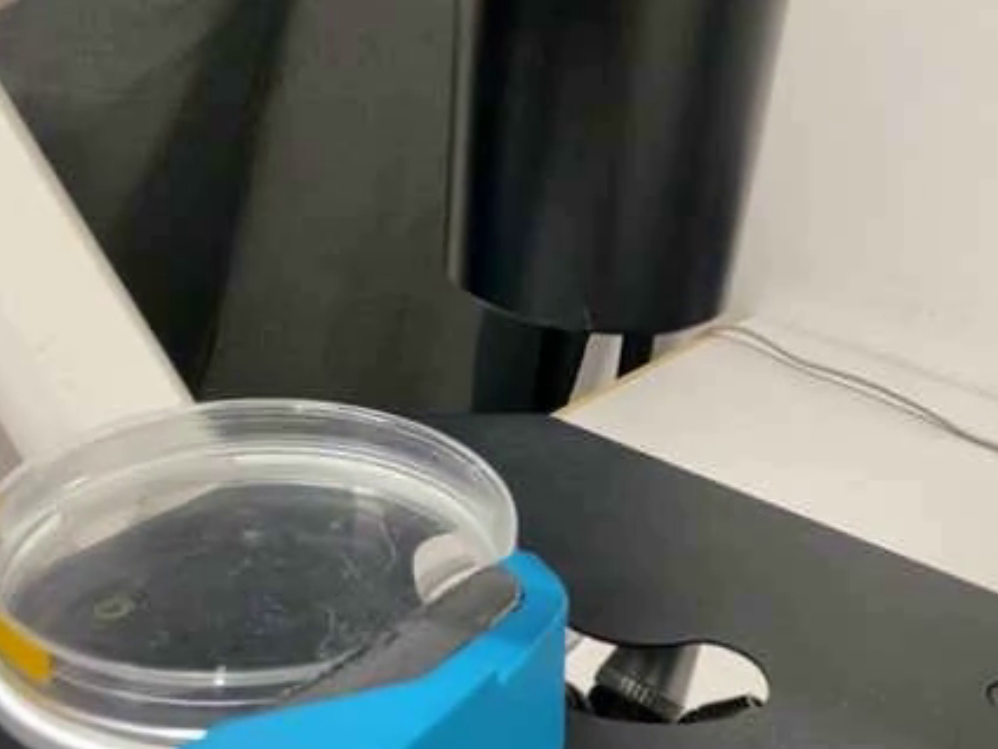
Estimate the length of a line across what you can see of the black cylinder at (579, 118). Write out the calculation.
Real span ≈ 4.4 cm
Endpoints: (458, 114), (759, 126)
Span in pixels = √((759 − 458)² + (126 − 114)²) = 301 px
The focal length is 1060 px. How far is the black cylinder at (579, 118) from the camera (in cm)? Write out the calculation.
Distance = focal length × real span ÷ span in pixels = 1060 × 4.4 ÷ 301 = 15.5 cm
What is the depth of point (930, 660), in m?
0.23
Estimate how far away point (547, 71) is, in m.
0.14
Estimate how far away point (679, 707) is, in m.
0.21
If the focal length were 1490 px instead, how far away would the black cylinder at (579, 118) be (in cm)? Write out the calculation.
Distance = focal length × real span ÷ span in pixels = 1490 × 4.4 ÷ 301 = 21.8 cm
